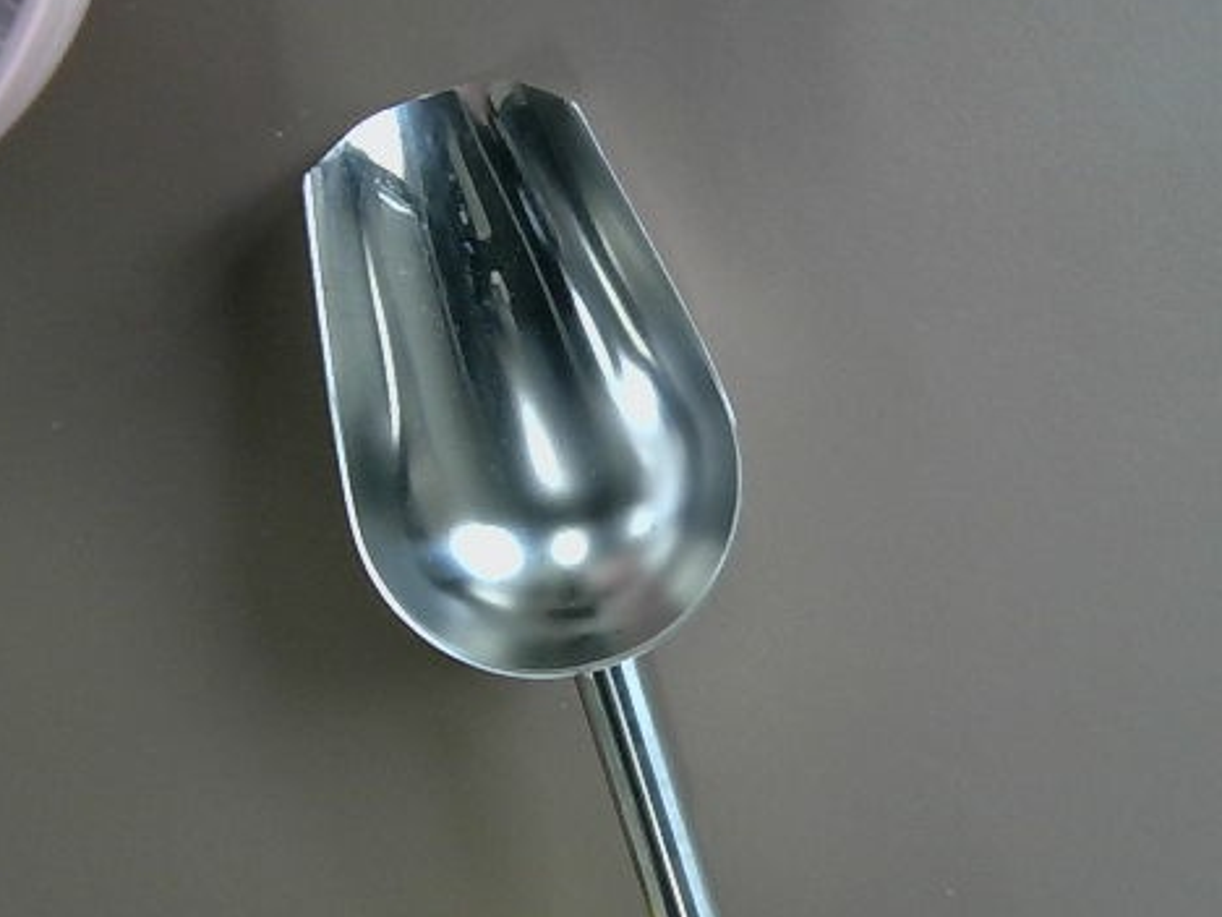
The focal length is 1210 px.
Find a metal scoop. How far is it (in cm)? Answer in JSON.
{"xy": [520, 432], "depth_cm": 30.9}
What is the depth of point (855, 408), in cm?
33.7
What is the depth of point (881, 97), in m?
0.315
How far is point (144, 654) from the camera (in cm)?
34.2
